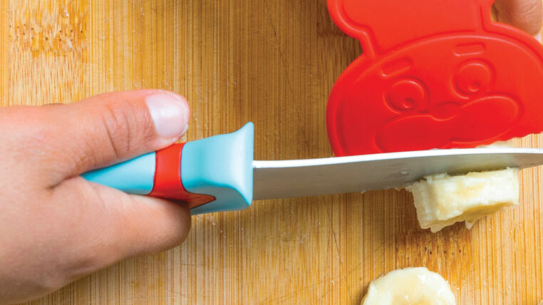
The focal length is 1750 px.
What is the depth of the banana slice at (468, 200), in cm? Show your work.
Edges: (414, 205), (518, 193)
Physical size ≈ 3.4 cm
Apparent size = √((518 − 414)² + (205 − 193)²) = 105 px
Distance from the camera = focal length × physical size / apparent size = 1750 × 3.4 / 105 = 56.7 cm
